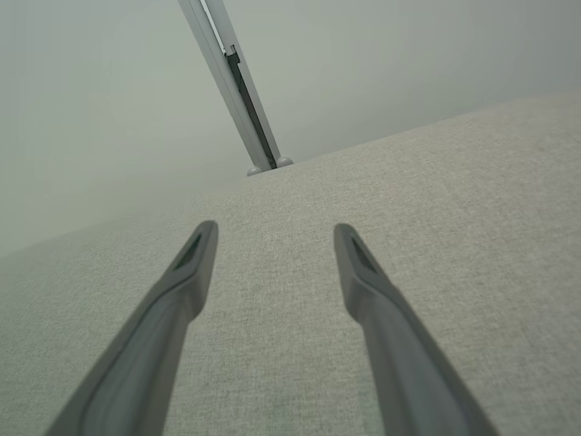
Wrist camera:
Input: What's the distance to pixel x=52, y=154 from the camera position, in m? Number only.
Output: 0.694
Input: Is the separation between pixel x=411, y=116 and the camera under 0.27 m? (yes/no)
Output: no
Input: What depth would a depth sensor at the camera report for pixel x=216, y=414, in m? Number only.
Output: 0.167
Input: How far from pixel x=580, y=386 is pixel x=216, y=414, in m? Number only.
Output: 0.179
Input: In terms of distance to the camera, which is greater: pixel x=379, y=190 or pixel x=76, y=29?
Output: pixel x=76, y=29
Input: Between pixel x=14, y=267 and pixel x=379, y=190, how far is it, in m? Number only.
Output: 0.572
